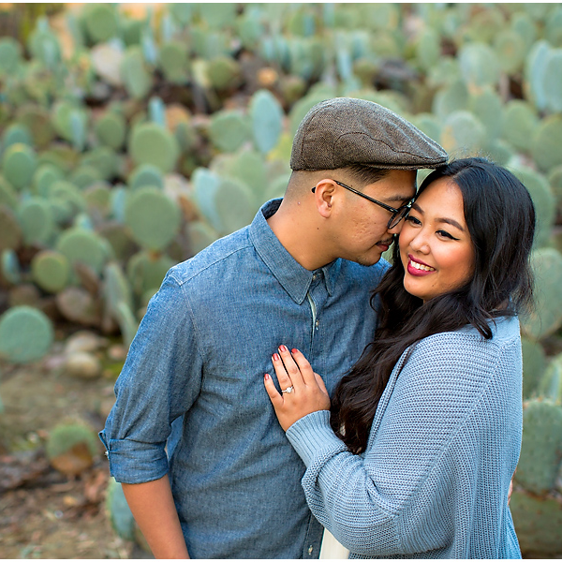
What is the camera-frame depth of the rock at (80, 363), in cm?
451.6
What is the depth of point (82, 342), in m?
4.824
